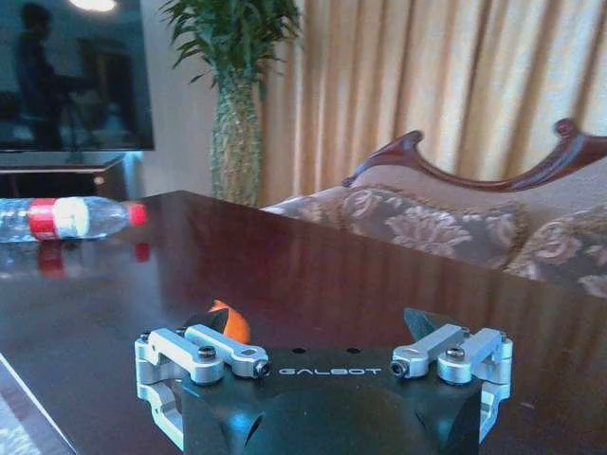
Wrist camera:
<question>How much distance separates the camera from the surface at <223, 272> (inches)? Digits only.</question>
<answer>17.9</answer>
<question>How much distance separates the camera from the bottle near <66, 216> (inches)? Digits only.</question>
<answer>20.5</answer>
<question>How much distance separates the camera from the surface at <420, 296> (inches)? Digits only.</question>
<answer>15.9</answer>
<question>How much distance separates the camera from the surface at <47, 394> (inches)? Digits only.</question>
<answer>10.6</answer>
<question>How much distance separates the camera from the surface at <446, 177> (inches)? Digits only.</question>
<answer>63.9</answer>
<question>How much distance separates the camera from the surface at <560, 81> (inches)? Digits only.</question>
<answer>67.1</answer>
